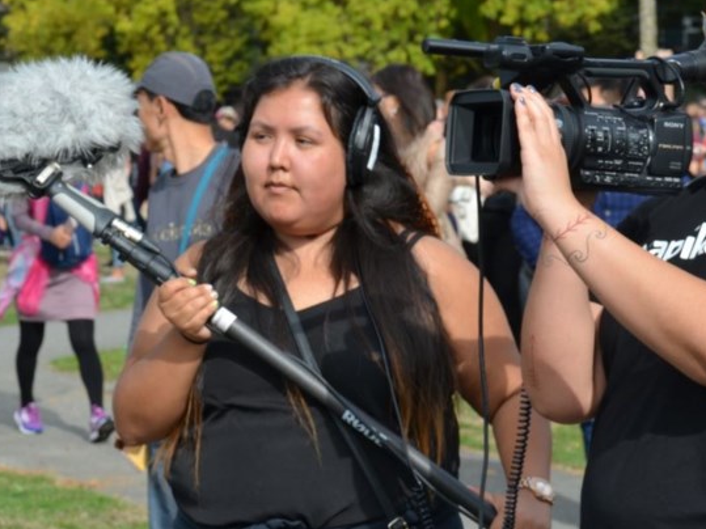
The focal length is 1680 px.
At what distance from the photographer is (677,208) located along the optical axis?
2.87m

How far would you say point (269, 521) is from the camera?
333 cm

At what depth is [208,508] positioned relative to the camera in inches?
133

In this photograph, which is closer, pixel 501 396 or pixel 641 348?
pixel 641 348

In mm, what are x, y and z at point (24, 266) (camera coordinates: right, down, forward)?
(-2072, 12, 10532)

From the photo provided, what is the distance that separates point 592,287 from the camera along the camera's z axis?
8.12ft

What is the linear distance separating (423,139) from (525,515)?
480cm

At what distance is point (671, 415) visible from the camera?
266cm

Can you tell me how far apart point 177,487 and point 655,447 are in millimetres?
1168

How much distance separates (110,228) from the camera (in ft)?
11.3

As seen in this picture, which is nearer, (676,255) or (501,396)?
(676,255)

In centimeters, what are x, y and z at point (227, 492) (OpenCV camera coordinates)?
(-25, 46, 336)

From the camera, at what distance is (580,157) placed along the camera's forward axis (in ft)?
8.58

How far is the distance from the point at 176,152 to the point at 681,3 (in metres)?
57.0

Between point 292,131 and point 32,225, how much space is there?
684 centimetres

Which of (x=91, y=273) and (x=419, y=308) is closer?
(x=419, y=308)

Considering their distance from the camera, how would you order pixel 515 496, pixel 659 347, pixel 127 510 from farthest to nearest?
1. pixel 127 510
2. pixel 515 496
3. pixel 659 347

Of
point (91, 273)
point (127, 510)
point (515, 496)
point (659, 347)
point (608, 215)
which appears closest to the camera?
point (659, 347)

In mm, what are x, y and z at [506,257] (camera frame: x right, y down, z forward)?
(694, -32, 7613)

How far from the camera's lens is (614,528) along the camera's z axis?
2697 millimetres

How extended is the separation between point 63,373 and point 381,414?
33.2 feet

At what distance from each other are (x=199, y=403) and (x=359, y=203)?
1.79ft

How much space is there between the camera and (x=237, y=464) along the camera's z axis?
3.37m
